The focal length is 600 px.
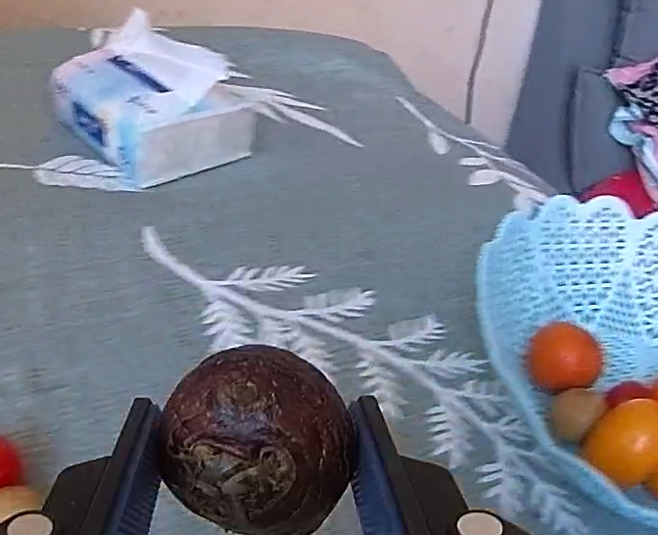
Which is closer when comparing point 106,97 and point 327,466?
point 327,466

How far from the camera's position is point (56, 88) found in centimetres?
39.0

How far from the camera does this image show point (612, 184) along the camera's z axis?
1.438 meters

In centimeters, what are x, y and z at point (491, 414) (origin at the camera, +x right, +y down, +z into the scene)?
(7.8, 6.9, 27.5)

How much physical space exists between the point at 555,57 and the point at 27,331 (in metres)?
1.555

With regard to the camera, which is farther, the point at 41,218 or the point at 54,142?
the point at 54,142

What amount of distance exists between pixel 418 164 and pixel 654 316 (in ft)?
0.688

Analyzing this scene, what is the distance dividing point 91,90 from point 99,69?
0.088ft

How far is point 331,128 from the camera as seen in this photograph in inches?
18.71

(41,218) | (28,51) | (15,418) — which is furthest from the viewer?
(28,51)

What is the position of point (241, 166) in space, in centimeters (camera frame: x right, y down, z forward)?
(-5.8, -6.8, 40.0)

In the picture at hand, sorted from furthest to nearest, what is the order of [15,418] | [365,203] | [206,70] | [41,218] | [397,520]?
[365,203] → [206,70] → [41,218] → [15,418] → [397,520]

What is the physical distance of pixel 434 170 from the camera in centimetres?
44.7

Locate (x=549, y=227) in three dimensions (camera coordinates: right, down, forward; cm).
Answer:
(12.6, -2.2, 32.6)

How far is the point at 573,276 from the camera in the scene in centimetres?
33.4

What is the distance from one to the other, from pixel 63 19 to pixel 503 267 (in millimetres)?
1011

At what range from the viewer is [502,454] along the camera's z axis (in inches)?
10.12

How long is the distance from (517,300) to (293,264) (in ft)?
0.406

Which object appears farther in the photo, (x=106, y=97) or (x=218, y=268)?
(x=106, y=97)

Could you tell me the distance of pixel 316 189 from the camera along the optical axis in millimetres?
396

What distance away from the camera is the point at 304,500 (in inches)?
4.03

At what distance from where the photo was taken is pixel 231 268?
1.043 ft

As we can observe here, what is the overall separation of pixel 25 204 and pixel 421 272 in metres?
0.237
